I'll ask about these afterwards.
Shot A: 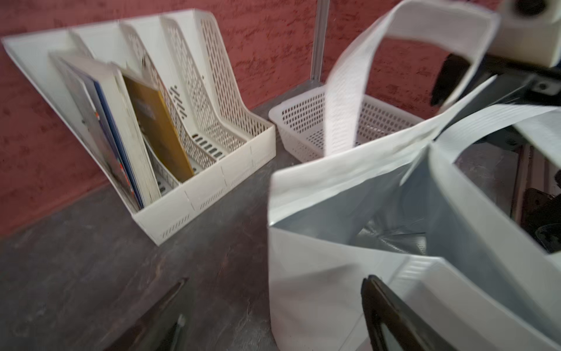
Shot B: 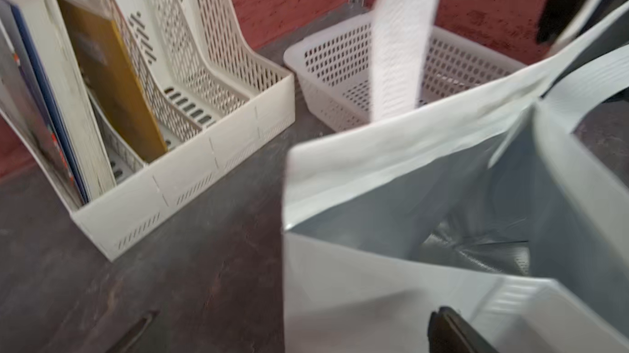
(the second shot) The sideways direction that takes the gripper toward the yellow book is left.
